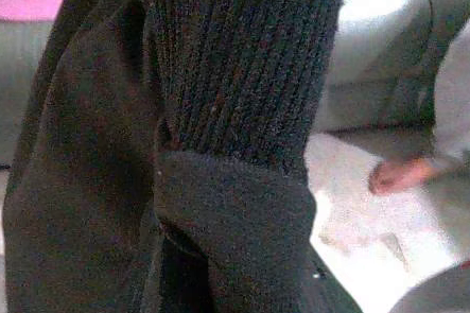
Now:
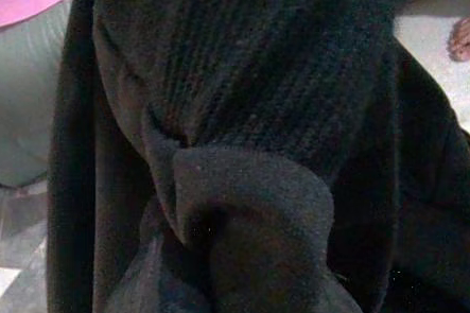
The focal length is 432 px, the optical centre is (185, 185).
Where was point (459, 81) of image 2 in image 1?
[371, 209]
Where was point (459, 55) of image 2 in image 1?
[376, 189]
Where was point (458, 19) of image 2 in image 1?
[382, 160]
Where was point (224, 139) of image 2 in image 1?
moved
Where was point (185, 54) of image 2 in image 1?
moved
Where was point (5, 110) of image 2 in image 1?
out of view
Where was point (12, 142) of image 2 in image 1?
out of view
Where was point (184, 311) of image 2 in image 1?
on the gripper
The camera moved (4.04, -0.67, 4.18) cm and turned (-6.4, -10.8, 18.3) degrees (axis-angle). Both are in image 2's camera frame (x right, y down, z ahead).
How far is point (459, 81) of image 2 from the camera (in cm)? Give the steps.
In image 1: (371, 209)
Lens distortion: small
Corrected for the turn = (371, 209) rotated by (6.4, 10.8, -18.3) degrees = (468, 81)
Shift in x = 468 − 459 = 9 px, too small to triangulate
Estimated depth ≈ 87.9 cm
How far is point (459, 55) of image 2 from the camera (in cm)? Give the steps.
In image 1: (376, 189)
Lens distortion: small
Corrected for the turn = (376, 189) rotated by (6.4, 10.8, -18.3) degrees = (468, 57)
Shift in x = 468 − 459 = 9 px, too small to triangulate
Estimated depth ≈ 90.4 cm
